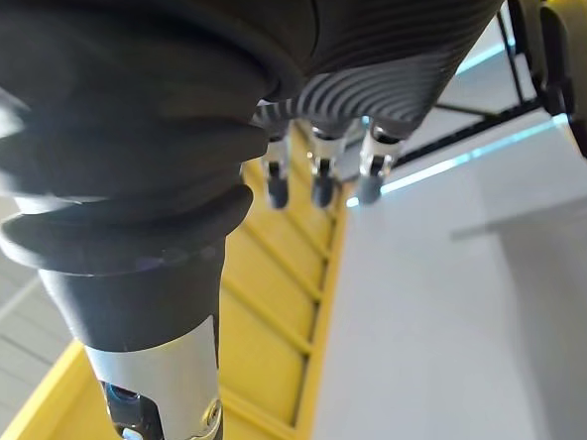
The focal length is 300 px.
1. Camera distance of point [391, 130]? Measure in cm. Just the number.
13.8
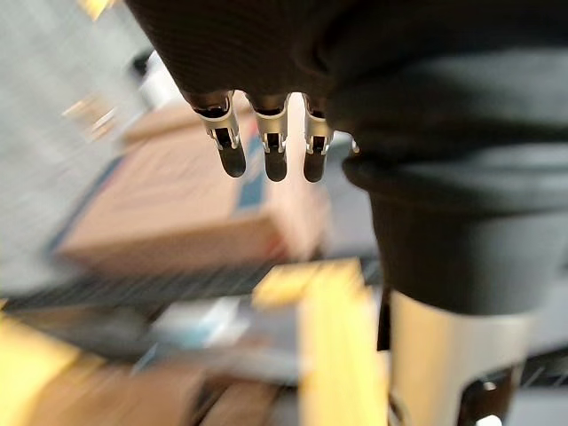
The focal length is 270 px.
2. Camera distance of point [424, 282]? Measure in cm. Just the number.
7.5
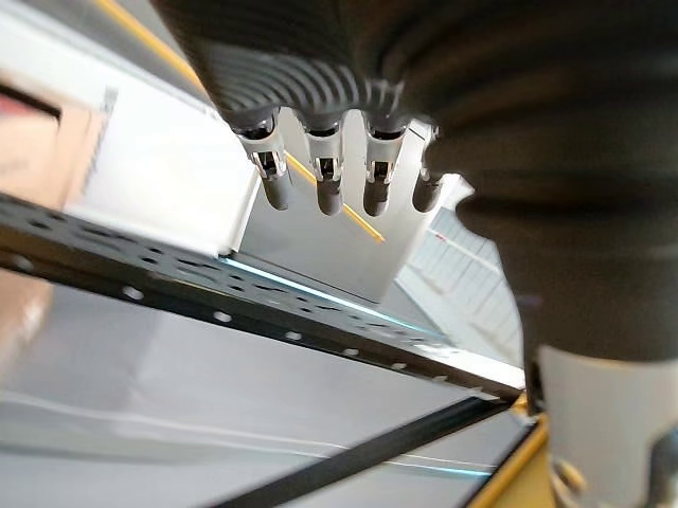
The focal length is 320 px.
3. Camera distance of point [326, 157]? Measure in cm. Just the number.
15.1
